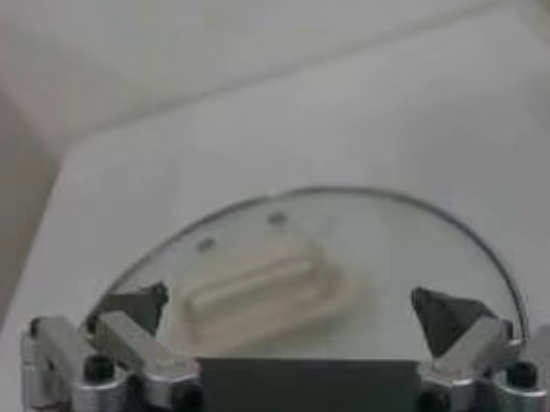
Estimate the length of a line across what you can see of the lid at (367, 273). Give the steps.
Actual size ≈ 25.9 cm
Opposite edges: (127, 273), (508, 273)
Size in the image = 508 − 127 = 381 px
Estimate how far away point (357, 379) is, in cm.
16.0
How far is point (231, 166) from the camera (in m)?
0.559
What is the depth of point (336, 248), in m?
0.428
